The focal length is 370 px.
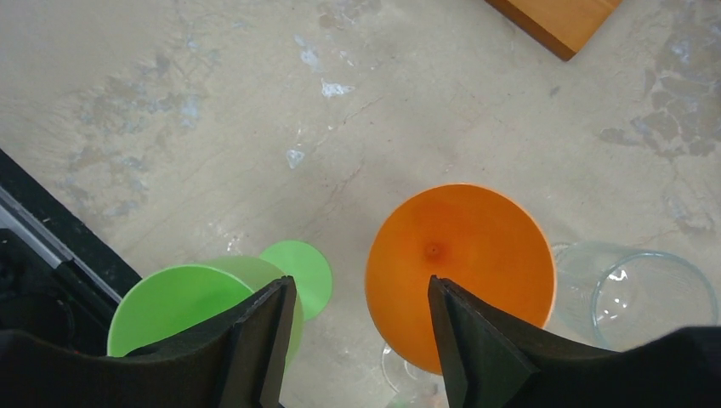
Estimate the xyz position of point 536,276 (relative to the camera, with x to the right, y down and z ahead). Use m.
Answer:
(0.078, 0.032, 0.168)

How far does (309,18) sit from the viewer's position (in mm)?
333

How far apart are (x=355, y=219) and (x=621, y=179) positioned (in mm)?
230

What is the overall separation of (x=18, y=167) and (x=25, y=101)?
0.213 ft

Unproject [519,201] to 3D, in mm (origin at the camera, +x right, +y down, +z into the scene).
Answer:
(132, -6, 318)

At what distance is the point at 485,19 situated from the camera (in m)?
0.321

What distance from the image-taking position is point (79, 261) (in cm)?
35.4

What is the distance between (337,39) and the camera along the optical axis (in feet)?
1.085

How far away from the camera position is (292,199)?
0.334m

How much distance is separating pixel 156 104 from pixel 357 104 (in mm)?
190

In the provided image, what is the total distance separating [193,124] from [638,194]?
1.307 ft

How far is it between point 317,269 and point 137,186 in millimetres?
189

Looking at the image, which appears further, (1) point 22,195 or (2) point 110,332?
(1) point 22,195

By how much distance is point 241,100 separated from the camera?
33.8 centimetres

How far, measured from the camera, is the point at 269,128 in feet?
1.101

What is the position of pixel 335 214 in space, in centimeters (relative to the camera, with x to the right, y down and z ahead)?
(-2.8, 0.6, 33.1)

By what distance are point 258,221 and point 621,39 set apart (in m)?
0.355

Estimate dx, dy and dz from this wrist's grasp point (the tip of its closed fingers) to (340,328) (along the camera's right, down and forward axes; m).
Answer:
(-0.021, 0.072, 0.184)

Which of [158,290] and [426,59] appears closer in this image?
[158,290]

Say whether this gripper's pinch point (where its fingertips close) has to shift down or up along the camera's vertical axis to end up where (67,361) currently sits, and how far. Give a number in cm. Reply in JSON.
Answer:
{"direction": "up", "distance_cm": 2.0}

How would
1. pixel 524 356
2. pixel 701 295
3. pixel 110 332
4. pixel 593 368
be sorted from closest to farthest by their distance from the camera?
pixel 593 368 < pixel 524 356 < pixel 110 332 < pixel 701 295

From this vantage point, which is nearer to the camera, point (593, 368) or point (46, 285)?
point (593, 368)

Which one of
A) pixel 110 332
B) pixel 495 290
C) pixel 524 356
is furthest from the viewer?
pixel 495 290

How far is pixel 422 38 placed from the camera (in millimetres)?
325

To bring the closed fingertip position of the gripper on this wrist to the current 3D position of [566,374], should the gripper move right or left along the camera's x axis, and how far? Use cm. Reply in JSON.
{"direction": "right", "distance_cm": 2.8}

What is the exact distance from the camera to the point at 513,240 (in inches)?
7.02

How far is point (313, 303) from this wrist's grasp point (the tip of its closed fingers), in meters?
0.196
